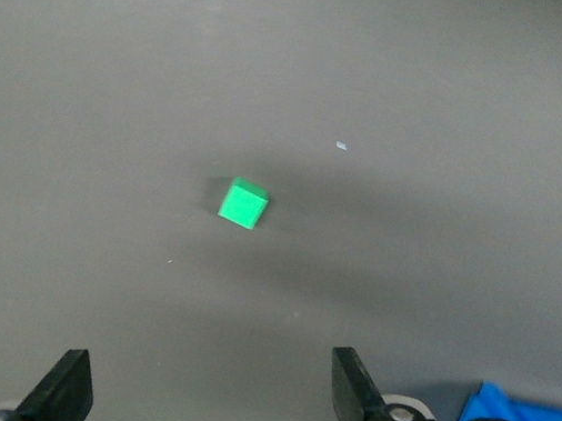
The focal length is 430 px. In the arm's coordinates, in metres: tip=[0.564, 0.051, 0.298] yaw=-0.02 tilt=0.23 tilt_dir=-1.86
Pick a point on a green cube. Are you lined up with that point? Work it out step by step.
Green cube: at (244, 202)
Going straight down, the gripper lands at: (246, 192)
Gap right in the picture ≈ -0.002 m
Gap up in the picture ≈ -0.010 m
Picture right, in the arm's axes = (cos(yaw), sin(yaw)) = (cos(-0.02), sin(-0.02)) = (1.000, -0.020)
Picture up, in the arm's axes = (-sin(yaw), cos(yaw)) = (0.020, 1.000)
Move = gap right * picture right + gap up * picture up = -0.002 * (1.000, -0.020) + (-0.010) * (0.020, 1.000) = (-0.002, -0.010) m
New position = tip + move = (0.564, 0.051) + (-0.002, -0.010) = (0.562, 0.041) m
Distance to move = sqrt((-0.002)^2 + (-0.010)^2) = 0.010 m
Lined up (within 0.02 m)? 0.010 < 0.02, so yes
